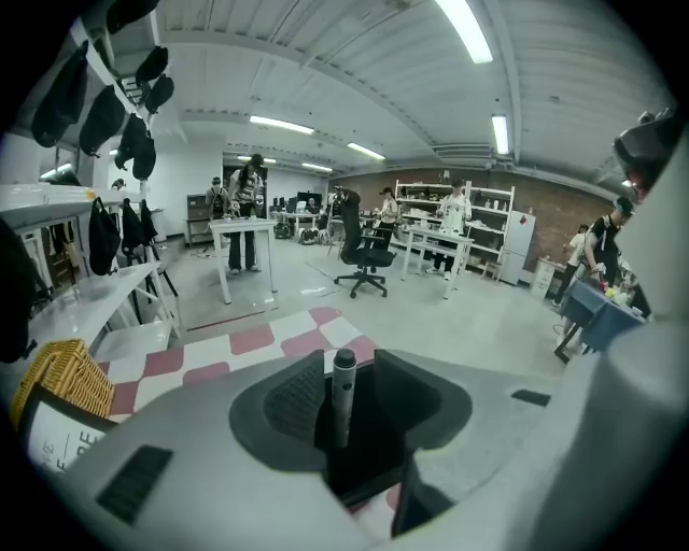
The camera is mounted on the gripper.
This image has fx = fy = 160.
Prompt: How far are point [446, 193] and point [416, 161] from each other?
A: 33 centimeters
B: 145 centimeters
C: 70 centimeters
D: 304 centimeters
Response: B

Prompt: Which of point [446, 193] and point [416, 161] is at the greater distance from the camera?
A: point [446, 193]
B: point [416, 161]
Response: B

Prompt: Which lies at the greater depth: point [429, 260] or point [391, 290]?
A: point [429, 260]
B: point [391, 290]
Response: A

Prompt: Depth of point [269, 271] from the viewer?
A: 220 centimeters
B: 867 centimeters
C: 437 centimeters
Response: A

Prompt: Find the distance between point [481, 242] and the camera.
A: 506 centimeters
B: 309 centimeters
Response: B

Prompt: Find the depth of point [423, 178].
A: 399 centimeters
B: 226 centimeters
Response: A

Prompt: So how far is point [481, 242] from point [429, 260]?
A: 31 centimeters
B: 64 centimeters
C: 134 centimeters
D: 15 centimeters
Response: C

